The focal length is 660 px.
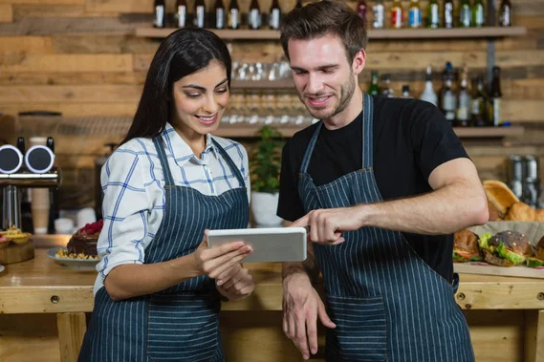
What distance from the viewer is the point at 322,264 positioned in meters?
1.74

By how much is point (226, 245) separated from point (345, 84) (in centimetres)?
53

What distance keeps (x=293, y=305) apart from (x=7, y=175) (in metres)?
1.67

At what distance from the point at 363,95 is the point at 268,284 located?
0.60 meters

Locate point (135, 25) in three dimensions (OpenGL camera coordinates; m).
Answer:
(-0.86, 0.98, -4.19)

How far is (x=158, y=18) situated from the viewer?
4.01 m

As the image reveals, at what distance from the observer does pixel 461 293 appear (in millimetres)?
1901

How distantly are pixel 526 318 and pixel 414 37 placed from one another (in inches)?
95.4

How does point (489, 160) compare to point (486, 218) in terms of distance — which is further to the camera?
point (489, 160)

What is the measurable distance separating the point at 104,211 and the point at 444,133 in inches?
32.0

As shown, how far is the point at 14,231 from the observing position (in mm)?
2297

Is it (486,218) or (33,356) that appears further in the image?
(33,356)

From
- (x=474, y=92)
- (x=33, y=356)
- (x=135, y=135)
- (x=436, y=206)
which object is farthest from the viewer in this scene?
(x=474, y=92)

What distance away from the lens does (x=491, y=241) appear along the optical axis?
6.93ft

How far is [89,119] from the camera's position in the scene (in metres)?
4.23

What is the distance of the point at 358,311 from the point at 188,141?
24.1 inches

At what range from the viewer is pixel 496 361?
6.83 ft

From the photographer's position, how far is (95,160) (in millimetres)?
3994

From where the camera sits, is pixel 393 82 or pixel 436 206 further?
pixel 393 82

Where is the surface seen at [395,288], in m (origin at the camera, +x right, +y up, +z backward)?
(0.30, -0.26, -1.62)

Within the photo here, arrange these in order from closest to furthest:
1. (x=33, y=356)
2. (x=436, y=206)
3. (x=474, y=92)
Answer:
(x=436, y=206), (x=33, y=356), (x=474, y=92)

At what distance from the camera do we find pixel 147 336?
1.60 meters

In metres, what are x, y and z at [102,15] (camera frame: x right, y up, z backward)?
(-1.07, 1.04, -4.19)
